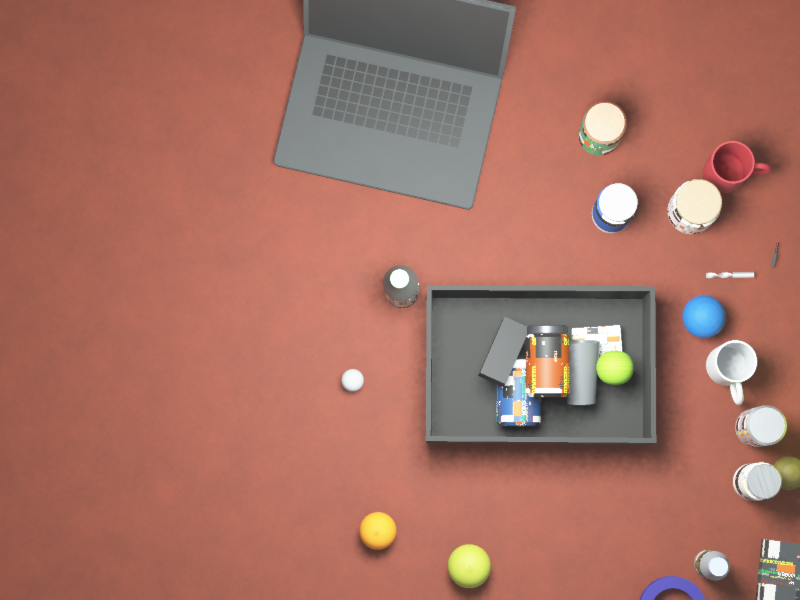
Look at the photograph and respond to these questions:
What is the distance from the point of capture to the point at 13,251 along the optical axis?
3.021 m

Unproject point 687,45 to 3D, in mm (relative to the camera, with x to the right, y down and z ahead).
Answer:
(506, -448, 3029)

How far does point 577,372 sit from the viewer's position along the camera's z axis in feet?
9.462

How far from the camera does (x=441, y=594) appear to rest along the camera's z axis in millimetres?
2935

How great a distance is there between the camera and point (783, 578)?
9.482 ft

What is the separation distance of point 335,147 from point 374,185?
96 mm

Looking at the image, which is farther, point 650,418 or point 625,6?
point 625,6

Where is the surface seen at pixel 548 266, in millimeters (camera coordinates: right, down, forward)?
(258, -58, 2992)

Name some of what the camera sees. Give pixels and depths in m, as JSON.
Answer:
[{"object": "jar", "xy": [517, 401], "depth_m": 2.890}, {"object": "laptop", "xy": [397, 94], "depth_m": 3.020}]

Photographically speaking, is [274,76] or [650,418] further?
[274,76]

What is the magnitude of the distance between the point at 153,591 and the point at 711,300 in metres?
1.074

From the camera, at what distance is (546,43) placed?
9.962 ft

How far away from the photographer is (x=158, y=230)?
3.018 meters

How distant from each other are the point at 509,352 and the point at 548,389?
0.326 ft

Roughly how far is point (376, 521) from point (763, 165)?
0.890 metres

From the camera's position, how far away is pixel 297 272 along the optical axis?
3003 millimetres

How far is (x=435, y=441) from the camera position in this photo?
2864 millimetres
